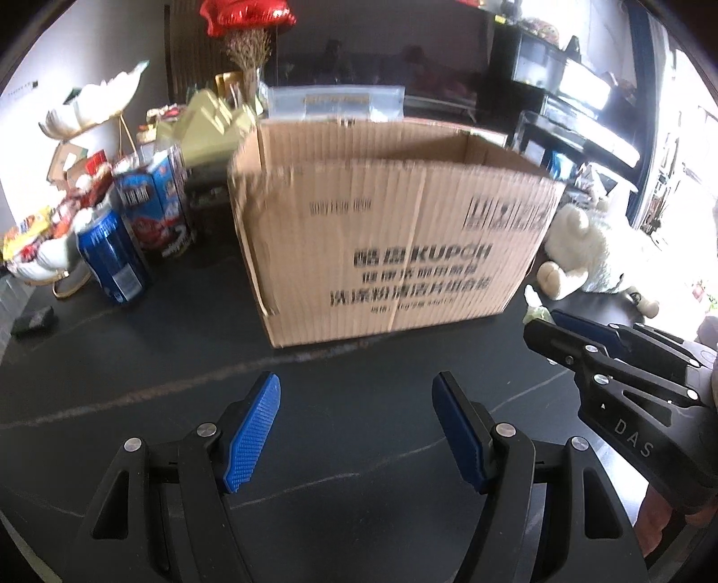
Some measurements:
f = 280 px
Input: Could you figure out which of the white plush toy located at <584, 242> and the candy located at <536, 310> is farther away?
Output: the white plush toy
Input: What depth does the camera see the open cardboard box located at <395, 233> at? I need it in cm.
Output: 15.7 centimeters
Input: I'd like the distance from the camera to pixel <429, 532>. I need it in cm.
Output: 13.5 centimeters
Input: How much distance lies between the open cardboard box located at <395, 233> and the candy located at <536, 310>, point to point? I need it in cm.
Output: 10.0 centimeters
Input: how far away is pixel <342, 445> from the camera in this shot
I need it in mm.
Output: 178 millimeters
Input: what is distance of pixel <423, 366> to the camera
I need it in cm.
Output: 22.2 centimeters
